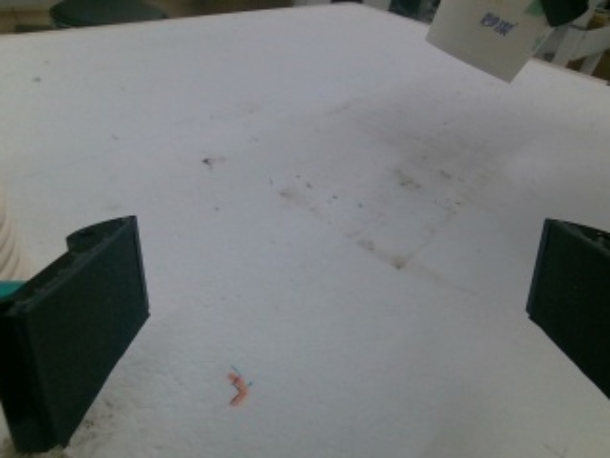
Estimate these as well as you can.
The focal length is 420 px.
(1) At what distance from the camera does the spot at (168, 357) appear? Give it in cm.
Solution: 14 cm.
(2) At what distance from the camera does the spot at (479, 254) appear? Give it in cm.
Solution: 20 cm.
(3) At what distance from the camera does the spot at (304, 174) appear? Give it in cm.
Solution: 24 cm.
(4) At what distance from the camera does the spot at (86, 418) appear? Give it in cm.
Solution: 12 cm.
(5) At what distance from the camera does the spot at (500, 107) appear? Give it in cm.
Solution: 38 cm.
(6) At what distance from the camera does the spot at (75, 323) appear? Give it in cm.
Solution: 7 cm.
